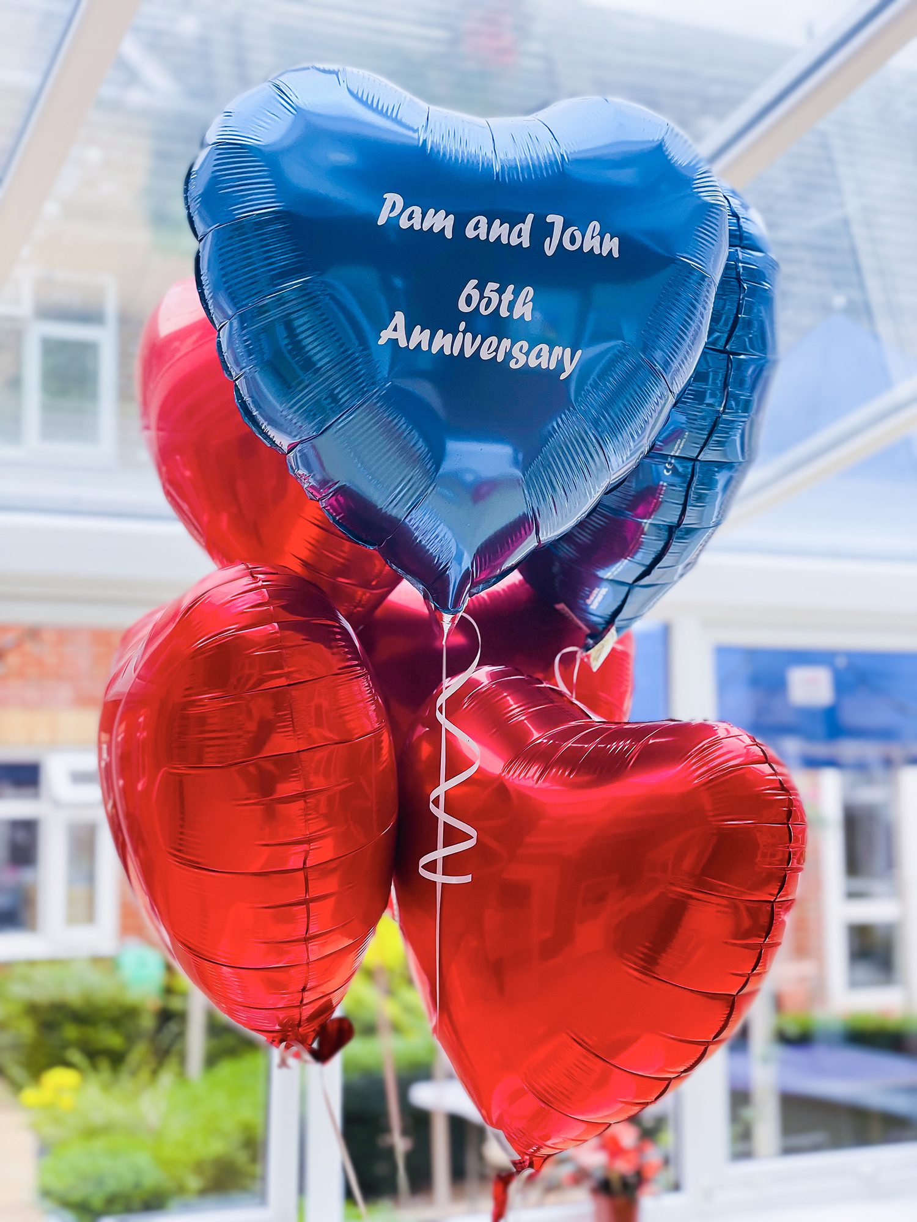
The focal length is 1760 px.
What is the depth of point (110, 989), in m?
2.970
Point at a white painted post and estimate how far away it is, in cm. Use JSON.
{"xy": [713, 1074], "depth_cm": 332.7}
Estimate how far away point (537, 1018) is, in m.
1.349
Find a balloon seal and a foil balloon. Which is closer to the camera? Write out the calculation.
Balloon seal: at (319, 1042), depth ≈ 165.8 cm
Foil balloon: at (453, 305), depth ≈ 132.5 cm
Comparison: 132.5 < 165.8
Closer: foil balloon
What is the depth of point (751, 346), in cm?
154.7
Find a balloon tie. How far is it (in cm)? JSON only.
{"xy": [442, 792], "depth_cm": 141.2}
